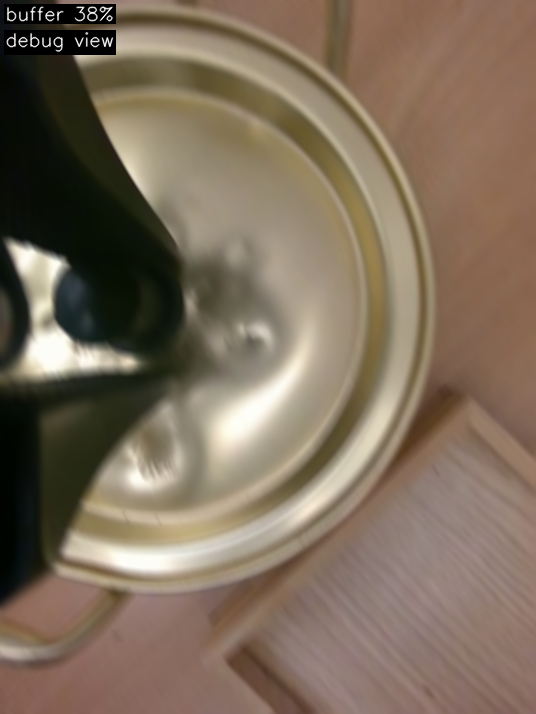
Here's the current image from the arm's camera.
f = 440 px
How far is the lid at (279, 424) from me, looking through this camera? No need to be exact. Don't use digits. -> fourteen centimetres
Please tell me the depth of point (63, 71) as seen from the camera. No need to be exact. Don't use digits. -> seven centimetres
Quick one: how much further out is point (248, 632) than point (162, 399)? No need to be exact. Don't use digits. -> six centimetres
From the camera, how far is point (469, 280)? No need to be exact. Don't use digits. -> nineteen centimetres
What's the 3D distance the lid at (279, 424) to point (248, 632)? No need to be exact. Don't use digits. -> eleven centimetres
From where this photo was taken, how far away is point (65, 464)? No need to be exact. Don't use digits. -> six centimetres
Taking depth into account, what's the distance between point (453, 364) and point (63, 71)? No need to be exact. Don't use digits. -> eighteen centimetres
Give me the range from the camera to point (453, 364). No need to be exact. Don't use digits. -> nineteen centimetres
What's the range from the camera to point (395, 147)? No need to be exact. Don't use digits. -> nineteen centimetres
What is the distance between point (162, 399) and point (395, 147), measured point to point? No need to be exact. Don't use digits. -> fifteen centimetres
